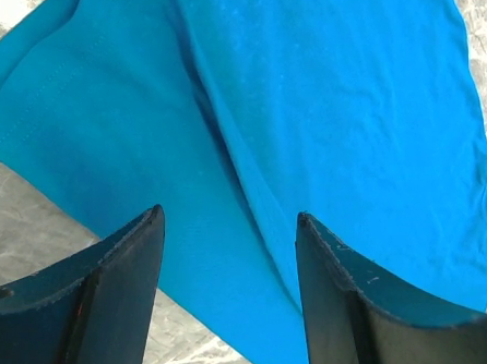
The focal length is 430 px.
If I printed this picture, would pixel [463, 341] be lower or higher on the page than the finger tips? Lower.
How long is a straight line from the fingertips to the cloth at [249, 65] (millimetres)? Approx. 134 millimeters.
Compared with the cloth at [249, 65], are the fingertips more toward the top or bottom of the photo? Bottom.
